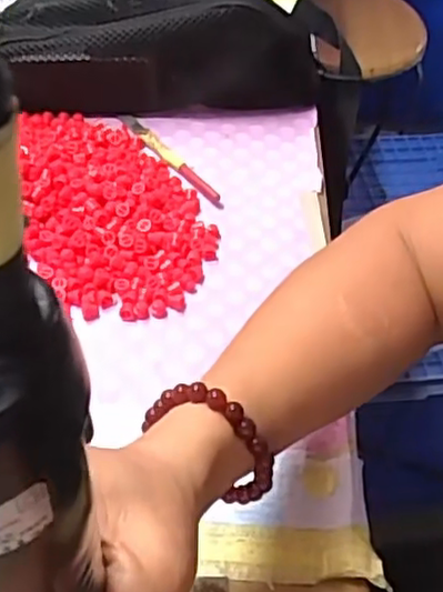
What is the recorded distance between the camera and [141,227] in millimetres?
480

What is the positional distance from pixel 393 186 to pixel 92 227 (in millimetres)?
802

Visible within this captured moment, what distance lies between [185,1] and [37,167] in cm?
18.0

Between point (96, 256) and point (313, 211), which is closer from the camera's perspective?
point (96, 256)

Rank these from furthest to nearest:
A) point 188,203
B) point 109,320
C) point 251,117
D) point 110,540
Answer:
point 251,117, point 188,203, point 109,320, point 110,540

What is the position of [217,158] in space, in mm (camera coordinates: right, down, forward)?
(-4, -107, 553)

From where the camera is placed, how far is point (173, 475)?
9.32 inches

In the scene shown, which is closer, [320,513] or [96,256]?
[320,513]

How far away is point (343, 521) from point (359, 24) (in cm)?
116.9

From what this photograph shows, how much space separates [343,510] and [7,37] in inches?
16.42

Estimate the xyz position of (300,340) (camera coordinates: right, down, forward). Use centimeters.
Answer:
(3.3, 1.8, 31.4)

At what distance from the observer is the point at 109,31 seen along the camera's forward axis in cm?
53.8

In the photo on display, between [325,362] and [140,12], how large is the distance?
360 millimetres

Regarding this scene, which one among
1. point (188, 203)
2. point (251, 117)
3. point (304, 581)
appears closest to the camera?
point (304, 581)

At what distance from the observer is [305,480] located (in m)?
0.395

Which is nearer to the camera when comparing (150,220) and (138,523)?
(138,523)

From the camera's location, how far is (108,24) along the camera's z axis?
0.549 m

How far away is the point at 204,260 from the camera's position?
1.581 ft

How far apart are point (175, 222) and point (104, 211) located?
0.049m

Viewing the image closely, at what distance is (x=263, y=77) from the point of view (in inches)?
22.57

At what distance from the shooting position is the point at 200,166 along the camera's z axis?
54.1 centimetres

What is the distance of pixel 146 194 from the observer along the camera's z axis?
50.4 centimetres

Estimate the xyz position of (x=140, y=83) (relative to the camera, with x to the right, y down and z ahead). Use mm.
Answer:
(-64, -168, 559)
